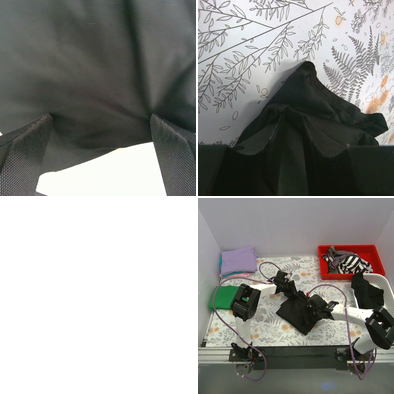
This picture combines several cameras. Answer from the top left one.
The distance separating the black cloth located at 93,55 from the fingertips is 0.054m.
